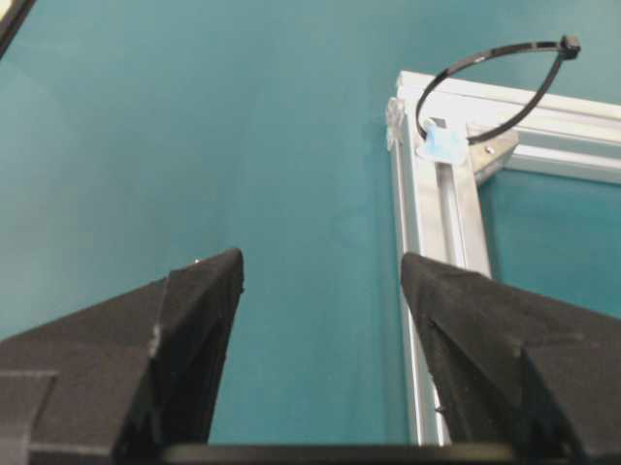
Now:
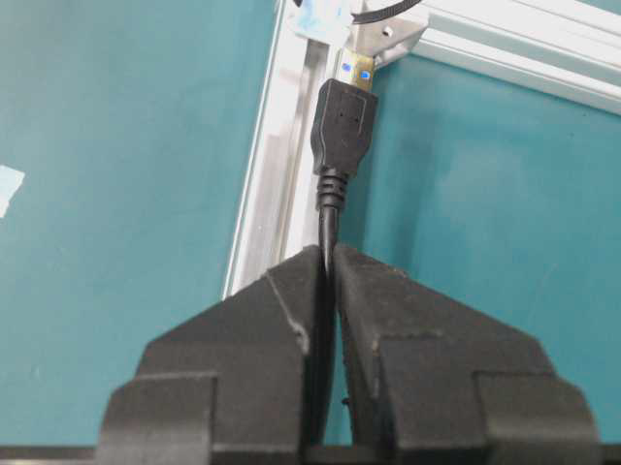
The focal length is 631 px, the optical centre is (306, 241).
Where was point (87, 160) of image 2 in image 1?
[270, 284]
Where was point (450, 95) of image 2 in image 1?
[545, 197]
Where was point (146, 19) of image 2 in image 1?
[290, 170]
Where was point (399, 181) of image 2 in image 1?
[525, 271]
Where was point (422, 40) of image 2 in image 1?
[515, 155]
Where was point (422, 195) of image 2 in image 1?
[548, 280]
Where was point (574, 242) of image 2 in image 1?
out of view
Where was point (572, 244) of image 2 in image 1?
out of view
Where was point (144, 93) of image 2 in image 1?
[302, 226]
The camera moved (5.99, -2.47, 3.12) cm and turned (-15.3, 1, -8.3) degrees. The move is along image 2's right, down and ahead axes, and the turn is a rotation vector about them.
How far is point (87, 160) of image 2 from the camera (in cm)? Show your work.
Match in image 1: (270, 284)
Lens distortion: small
Without the rotation = (270, 284) rotated by (15.3, -1, 8.3) degrees = (265, 108)
Shift in x = 265 − 87 = 178 px
Pixels from centre = 265 − 306 = -41 px
Depth = (focal length × move right − pixels from centre × move ahead) ÷ shift = (631 × 5.99 − (-41) × 3.12) ÷ 178 = (3779.69 − (-127.92)) ÷ 178 = 3907.61 ÷ 178 = 22.0 cm
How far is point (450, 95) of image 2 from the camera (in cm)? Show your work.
Match in image 1: (545, 197)
Lens distortion: small
Without the rotation = (545, 197) rotated by (15.3, -1, 8.3) degrees = (560, 59)
Shift in x = 560 − 450 = 110 px
Pixels from centre = 560 − 306 = 254 px
Depth = (focal length × move right − pixels from centre × move ahead) ÷ shift = (631 × 5.99 − 254 × 3.12) ÷ 110 = (3779.69 − 792.48) ÷ 110 = 2987.21 ÷ 110 = 27.2 cm
